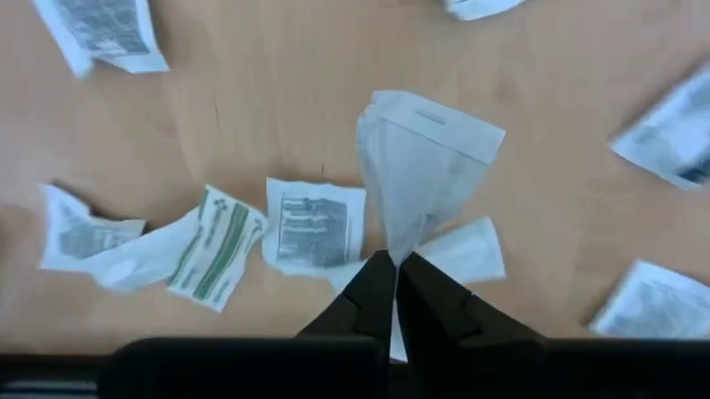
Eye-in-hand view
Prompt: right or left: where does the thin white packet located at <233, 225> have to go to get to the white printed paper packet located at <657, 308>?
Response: right

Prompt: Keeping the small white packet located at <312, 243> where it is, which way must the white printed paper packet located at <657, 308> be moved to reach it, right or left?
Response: left

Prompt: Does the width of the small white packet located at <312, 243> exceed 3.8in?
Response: No.

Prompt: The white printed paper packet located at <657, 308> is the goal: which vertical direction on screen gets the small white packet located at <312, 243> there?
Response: down

